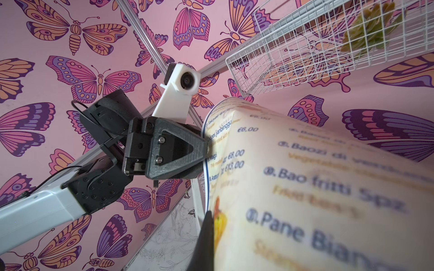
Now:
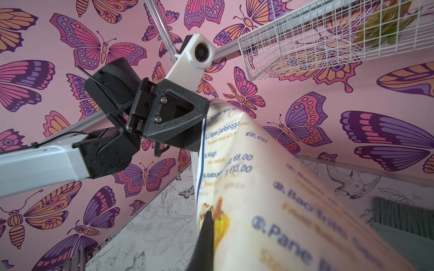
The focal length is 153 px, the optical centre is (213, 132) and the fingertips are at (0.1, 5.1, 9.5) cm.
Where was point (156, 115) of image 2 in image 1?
[156, 157]
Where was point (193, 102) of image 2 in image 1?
[192, 143]
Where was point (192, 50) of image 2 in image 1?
[178, 81]
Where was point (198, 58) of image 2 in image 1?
[185, 86]
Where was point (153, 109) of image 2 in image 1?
[152, 149]
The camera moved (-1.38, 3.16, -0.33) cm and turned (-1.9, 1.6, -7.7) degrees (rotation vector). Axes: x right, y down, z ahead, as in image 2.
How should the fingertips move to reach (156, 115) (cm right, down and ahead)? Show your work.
Match in image 1: (156, 157)
Lens distortion: small, but non-square pixels can throw off triangulation
Estimated depth ≈ 16.9 cm
Right of the camera = (x − centre x) × depth / focal length = (156 − 213) × 16.9 / 153 = -6.3 cm
Down from the camera = (y − centre y) × depth / focal length = (115 − 132) × 16.9 / 153 = -1.9 cm
From the fingertips = (right, down, depth) − fingertips = (-6.3, -1.9, 16.9) − (0.1, 5.1, 9.5) = (-6.4, -7.0, 7.4) cm
Would closing now pinch that exact spot? no
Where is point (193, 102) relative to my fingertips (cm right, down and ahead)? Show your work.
Match in image 1: (192, 143)
Lens distortion: small, but non-square pixels can throw off triangulation
Estimated depth ≈ 15.0 cm
Right of the camera ≈ -1.9 cm
Down from the camera ≈ -2.8 cm
From the fingertips = (right, down, depth) − fingertips = (-1.9, -2.8, 15.0) − (0.1, 5.1, 9.5) = (-2.0, -7.9, 5.5) cm
Would closing now pinch that exact spot? no
